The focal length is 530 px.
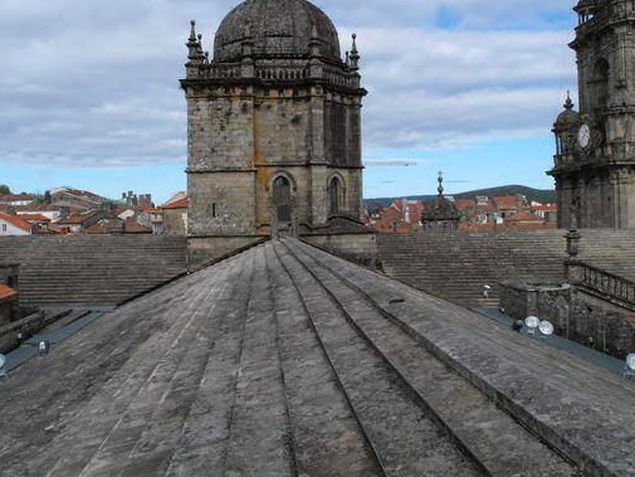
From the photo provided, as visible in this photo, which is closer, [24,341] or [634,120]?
[24,341]

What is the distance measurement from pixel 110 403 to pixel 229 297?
3467 mm

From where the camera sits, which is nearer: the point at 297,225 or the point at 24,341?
the point at 24,341

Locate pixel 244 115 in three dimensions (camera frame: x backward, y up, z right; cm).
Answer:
(-2437, 577, -343)

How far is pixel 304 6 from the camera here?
87.8 feet

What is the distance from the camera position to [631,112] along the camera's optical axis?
30.4 m

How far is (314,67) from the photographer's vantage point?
2476cm

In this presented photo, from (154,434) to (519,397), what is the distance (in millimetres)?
1865

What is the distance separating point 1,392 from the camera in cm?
527

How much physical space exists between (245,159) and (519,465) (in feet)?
76.9

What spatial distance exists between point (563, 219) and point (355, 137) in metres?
16.6

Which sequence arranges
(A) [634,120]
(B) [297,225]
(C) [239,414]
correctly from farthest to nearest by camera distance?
(A) [634,120]
(B) [297,225]
(C) [239,414]

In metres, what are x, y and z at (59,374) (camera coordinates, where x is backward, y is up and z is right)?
(-5.22, -1.36, -2.58)

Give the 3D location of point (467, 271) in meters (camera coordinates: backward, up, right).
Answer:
(-22.70, -1.34, 6.21)

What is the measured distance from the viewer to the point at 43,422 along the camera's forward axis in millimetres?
3702

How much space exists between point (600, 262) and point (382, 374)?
77.7ft

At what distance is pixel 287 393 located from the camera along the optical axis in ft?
10.3

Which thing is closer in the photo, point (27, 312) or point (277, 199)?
point (27, 312)

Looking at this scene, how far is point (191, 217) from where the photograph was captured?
24649 millimetres

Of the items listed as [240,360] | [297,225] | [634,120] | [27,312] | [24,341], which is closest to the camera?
[240,360]

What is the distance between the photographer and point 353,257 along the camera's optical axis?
18.8 m

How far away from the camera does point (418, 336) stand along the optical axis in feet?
11.6

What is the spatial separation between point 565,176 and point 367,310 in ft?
112
